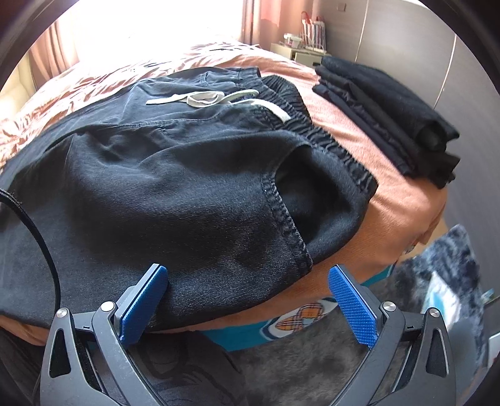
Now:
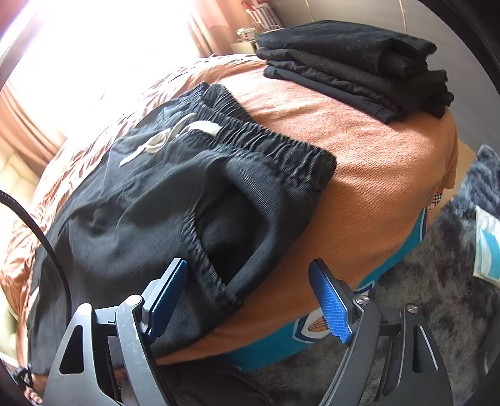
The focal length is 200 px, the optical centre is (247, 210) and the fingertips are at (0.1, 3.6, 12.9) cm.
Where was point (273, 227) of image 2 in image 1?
[356, 214]
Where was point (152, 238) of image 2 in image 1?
[216, 185]
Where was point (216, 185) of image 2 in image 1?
[289, 163]
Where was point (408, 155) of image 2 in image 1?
[413, 204]
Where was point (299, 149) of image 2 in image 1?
[359, 167]
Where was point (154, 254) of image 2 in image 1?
[227, 201]
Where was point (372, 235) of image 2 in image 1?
[382, 249]
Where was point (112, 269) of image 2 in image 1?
[148, 202]
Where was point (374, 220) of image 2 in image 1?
[386, 239]
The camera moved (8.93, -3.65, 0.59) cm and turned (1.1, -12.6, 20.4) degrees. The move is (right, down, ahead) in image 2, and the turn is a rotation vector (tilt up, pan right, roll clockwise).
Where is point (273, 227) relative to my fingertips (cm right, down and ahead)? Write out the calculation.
Same point in image 1: (356, 214)
Lens distortion: too large to triangulate
Depth by eye ≈ 12.2 cm
Right of the camera = (x - centre x) * depth / focal length = (273 - 247) * 12.2 / 200 = 1.6 cm
Down from the camera = (y - centre y) * depth / focal length = (227 - 210) * 12.2 / 200 = 1.0 cm
From the fingertips = (right, down, depth) - fingertips = (1.6, 1.0, 12.2) - (0.1, 3.6, 12.9) = (1.5, -2.6, -0.7) cm
Between the fingers? no
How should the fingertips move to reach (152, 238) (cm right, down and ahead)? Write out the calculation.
Same point in image 1: (216, 185)
Lens distortion: too large to triangulate
Depth by eye ≈ 17.2 cm
Right of the camera ≈ -9.0 cm
Down from the camera ≈ 2.7 cm
From the fingertips = (right, down, depth) - fingertips = (-9.0, 2.7, 17.2) - (0.1, 3.6, 12.9) = (-9.1, -0.9, 4.3) cm
Between the fingers? no
